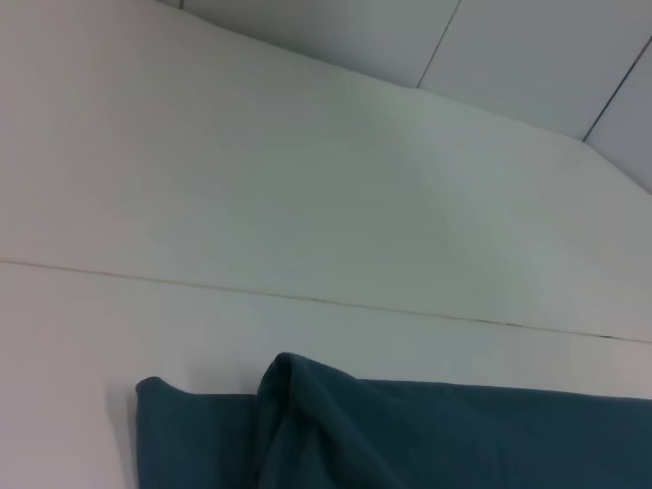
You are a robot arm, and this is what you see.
Measured from the camera, the closer of pixel x=387, y=239 and pixel x=419, y=38 is pixel x=387, y=239.
The distance from the camera to pixel x=239, y=273 is 40.5 centimeters.
Relative to the camera, pixel x=547, y=36 sits at a depth of 97.3 centimeters.
Pixel x=410, y=439 sits 33.1 centimeters from the camera.
Looking through the camera, pixel x=125, y=292 is about 34.9 centimeters away.
